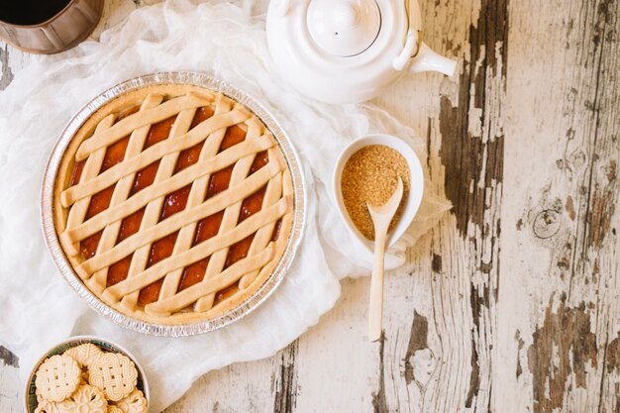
- Could you tell me the width of the apple pie at (173, 203), in millimeters? Leave out the unit.
= 210
- Do you know how wide the white ceramic bowl at (409, 200) is, in millimeters? Leave out the unit.
= 78
- For my lab report, what is the width of the aluminum foil pie tin at (66, 263), in millimeters? Leave out the unit.
= 231
